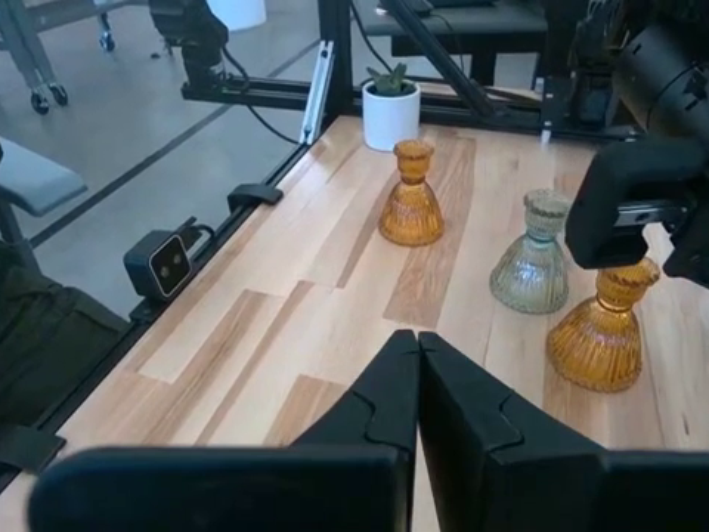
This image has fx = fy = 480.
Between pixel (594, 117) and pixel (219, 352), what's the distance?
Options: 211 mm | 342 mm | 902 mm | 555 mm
555 mm
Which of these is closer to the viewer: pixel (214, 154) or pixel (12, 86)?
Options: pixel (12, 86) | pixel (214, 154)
pixel (214, 154)
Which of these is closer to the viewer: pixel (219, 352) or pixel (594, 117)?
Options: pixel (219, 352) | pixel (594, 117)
pixel (219, 352)
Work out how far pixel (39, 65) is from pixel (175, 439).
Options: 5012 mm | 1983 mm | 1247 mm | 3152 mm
3152 mm
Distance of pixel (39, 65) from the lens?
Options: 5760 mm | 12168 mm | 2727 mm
2727 mm
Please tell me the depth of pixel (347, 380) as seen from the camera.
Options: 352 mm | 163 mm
352 mm
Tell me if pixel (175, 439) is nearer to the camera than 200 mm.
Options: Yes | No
No
